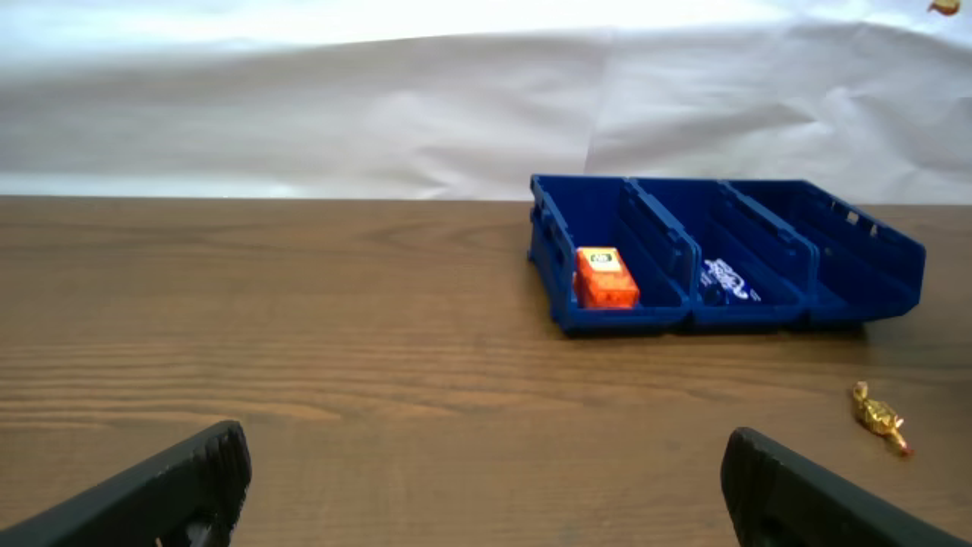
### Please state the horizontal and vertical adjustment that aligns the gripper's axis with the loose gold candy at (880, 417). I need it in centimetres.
Right 26.1 centimeters; down 15.9 centimeters.

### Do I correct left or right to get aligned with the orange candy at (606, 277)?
Right.

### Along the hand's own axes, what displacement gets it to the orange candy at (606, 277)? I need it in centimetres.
Right 8.7 centimeters; down 10.6 centimeters; forward 29.1 centimeters.

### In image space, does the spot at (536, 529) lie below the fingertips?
Yes.

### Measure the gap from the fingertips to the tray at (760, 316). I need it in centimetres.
38.0 centimeters.

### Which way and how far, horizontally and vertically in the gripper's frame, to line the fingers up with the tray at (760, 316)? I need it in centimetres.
Right 21.3 centimeters; down 13.4 centimeters.

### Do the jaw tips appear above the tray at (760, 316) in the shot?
No.

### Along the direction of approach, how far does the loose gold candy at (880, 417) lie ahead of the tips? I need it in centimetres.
19.8 centimeters.

